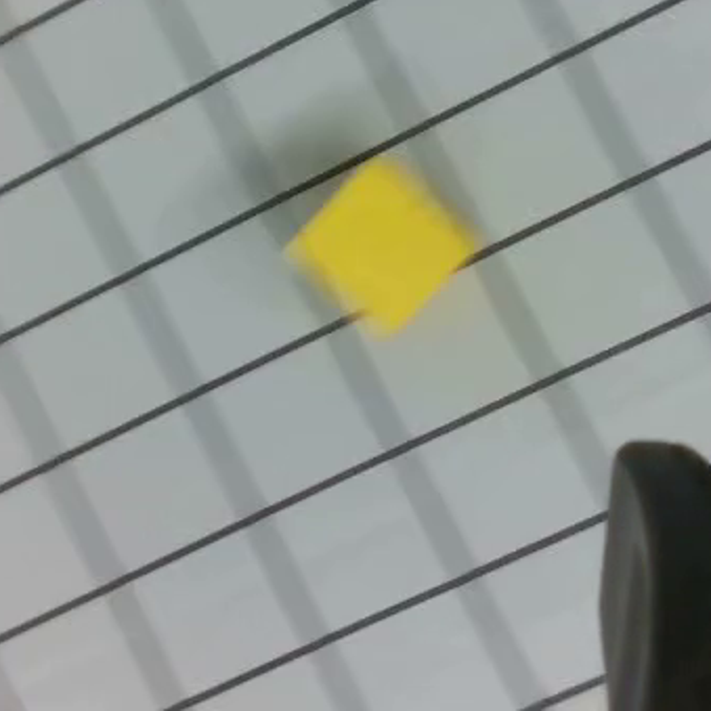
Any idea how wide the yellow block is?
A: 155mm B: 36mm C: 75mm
B: 36mm
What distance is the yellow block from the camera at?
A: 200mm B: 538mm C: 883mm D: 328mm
D: 328mm
